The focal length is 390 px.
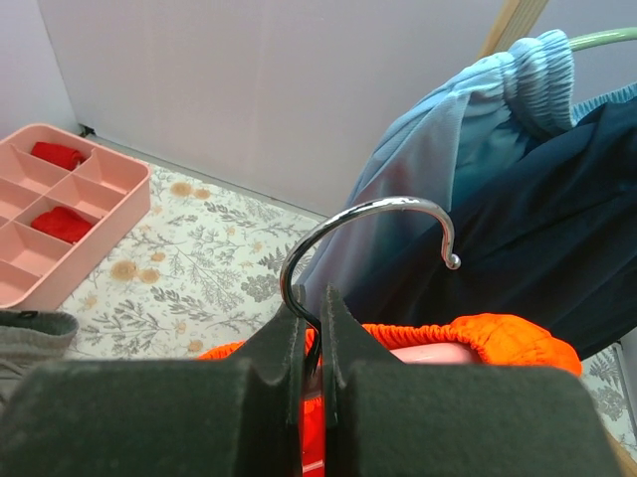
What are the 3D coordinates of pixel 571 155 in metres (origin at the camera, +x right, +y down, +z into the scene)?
(0.161, -0.056, 0.247)

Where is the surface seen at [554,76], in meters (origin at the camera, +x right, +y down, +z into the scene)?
(0.162, -0.115, 0.266)

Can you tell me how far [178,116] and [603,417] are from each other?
90.1cm

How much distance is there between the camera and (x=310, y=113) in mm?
659

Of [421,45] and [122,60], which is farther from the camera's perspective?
[122,60]

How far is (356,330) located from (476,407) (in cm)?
6.5

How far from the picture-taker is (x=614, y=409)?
64.5 centimetres

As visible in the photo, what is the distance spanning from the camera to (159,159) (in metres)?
0.806

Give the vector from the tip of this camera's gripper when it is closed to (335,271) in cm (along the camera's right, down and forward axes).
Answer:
(2.0, 1.2, 26.9)

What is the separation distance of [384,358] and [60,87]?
0.885m

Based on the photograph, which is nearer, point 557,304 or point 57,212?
point 557,304

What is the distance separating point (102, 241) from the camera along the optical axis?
23.29 inches

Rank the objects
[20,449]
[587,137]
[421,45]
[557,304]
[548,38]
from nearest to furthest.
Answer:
[20,449]
[587,137]
[548,38]
[557,304]
[421,45]

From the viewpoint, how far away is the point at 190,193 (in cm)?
74.9

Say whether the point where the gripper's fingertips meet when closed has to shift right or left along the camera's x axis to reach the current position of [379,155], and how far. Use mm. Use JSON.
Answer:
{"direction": "right", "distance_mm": 50}

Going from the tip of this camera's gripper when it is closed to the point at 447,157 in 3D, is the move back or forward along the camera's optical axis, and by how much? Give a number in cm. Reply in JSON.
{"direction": "forward", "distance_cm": 15.5}

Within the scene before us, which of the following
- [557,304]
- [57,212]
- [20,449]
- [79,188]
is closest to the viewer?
[20,449]

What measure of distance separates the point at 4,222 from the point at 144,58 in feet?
1.120

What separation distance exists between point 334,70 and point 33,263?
535 mm

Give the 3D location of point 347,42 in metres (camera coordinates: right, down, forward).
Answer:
(0.042, -0.291, 0.563)

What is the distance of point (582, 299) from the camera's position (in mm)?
314

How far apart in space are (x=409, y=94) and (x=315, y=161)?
0.211 metres

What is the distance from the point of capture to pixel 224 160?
77.9 cm

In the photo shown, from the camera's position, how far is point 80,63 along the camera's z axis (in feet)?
2.288

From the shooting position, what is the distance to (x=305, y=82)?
623 mm

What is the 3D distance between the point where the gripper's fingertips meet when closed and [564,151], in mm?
202

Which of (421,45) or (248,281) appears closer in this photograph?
(421,45)
